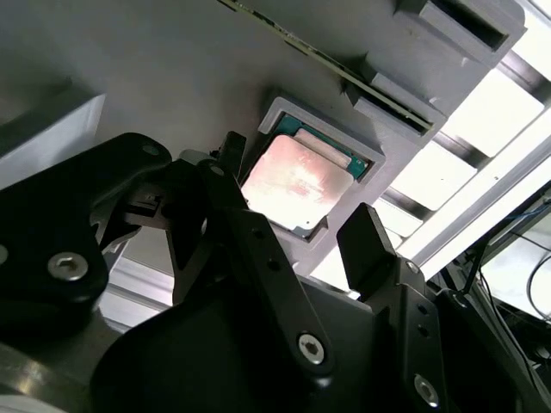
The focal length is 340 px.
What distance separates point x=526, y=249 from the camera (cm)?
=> Roughly 112.3 centimetres
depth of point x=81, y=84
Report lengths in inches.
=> Roughly 6.0 inches
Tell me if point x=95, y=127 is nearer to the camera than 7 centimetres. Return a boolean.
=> False
